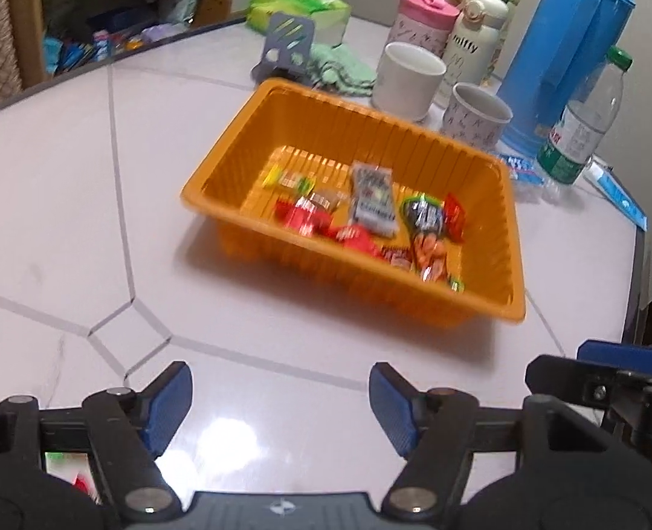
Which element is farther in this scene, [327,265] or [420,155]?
[420,155]

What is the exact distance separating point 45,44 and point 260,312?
3.156 feet

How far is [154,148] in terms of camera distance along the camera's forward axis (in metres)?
0.44

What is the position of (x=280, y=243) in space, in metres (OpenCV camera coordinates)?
(-0.035, -0.016, 0.340)

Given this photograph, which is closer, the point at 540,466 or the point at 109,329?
the point at 540,466

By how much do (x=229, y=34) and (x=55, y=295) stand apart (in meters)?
0.53

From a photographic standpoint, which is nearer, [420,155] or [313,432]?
[313,432]

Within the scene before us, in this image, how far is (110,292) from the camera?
12.77 inches

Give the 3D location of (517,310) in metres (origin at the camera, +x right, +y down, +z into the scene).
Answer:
(0.149, 0.035, 0.326)

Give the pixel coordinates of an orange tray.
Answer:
(414, 296)

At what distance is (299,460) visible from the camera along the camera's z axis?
0.28m

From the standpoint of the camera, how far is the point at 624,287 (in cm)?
49.7

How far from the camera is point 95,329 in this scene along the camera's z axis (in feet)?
0.99

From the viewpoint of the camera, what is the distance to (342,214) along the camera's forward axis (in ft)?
1.43

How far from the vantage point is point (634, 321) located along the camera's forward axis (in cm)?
46.3

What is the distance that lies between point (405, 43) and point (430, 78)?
0.12m

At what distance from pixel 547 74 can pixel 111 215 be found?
552 mm

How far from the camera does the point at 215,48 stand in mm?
609
